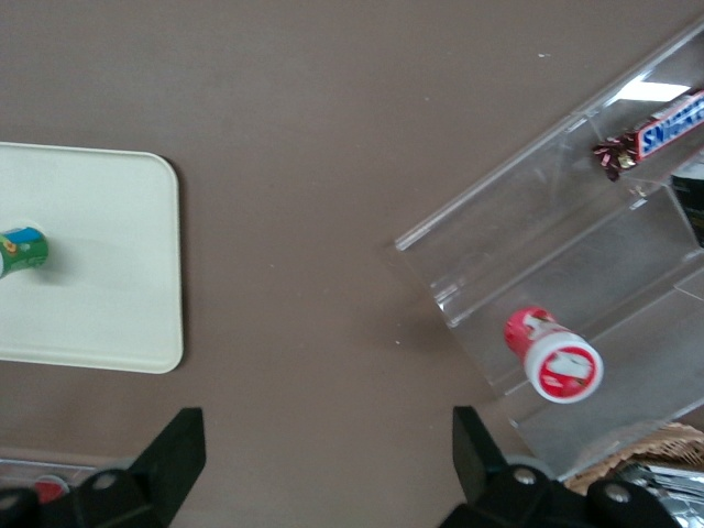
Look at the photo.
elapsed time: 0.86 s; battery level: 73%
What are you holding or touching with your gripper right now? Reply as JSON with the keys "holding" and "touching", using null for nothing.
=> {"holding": null, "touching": null}
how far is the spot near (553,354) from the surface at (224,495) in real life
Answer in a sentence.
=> The straight-line distance between the surface at (224,495) and the spot near (553,354) is 0.479 metres.
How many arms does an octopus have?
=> An octopus has eight arms.
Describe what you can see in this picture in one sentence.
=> A brown-grey surface holds a pale tray with a green container on it at the left, and a clear plastic rack with a wrapped candy bar and a red and white container at the right, with black gripper fingers at the bottom.
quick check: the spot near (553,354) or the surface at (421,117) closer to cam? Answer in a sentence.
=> In the comparison between the spot near (553,354) and the surface at (421,117), the closer to the camera is the spot near (553,354).
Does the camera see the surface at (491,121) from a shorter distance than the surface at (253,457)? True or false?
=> true
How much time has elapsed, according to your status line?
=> The elapsed time is 0.86 seconds.
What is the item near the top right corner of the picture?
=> A wrapped candy bar
